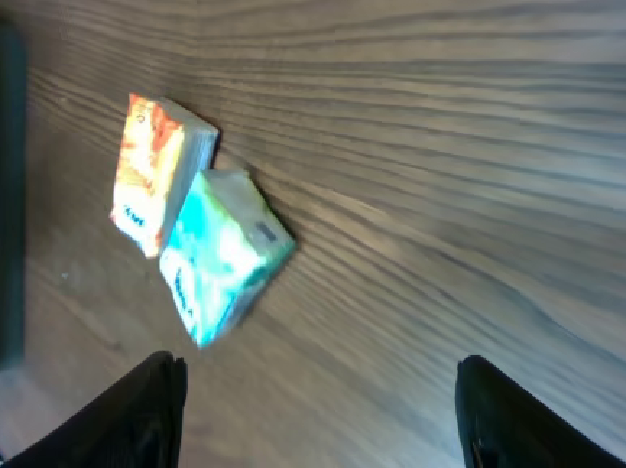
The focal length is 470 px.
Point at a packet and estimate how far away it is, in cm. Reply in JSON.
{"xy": [230, 243], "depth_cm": 19.8}
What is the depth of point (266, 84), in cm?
22.5
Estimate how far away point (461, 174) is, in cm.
17.2
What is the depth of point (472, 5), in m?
0.164
